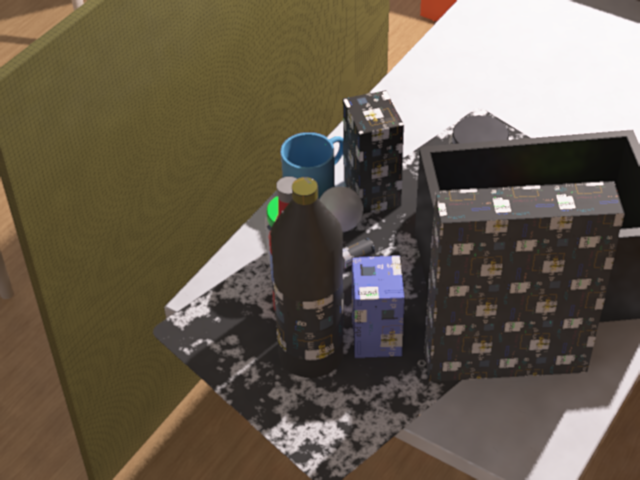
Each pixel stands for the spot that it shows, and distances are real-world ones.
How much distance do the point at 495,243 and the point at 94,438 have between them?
1055 mm

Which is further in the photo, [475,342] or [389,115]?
[389,115]

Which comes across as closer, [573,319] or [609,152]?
[573,319]

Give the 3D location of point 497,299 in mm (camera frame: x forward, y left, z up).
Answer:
(1480, -218, -73)

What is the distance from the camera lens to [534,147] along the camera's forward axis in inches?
65.61

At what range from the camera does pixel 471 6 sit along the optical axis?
217.3 centimetres

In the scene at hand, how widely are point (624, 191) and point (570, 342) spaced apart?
27.3 centimetres

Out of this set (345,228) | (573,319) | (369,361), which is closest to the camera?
(573,319)

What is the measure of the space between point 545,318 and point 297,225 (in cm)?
34.2

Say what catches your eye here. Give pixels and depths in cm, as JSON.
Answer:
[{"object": "bottle", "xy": [308, 284], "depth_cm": 146.7}]

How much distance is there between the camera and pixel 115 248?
199.9 centimetres

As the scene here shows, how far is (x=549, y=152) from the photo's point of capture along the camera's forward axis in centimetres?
167.6

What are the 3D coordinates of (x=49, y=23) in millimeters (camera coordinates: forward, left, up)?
(3328, 745, 597)

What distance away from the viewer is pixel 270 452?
234.7 cm

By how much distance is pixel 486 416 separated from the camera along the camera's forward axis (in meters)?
1.557

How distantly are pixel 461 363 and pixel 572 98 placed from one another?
0.622 meters

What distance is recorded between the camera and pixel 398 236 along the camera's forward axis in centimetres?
177.9

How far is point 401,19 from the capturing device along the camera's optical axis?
3308 millimetres
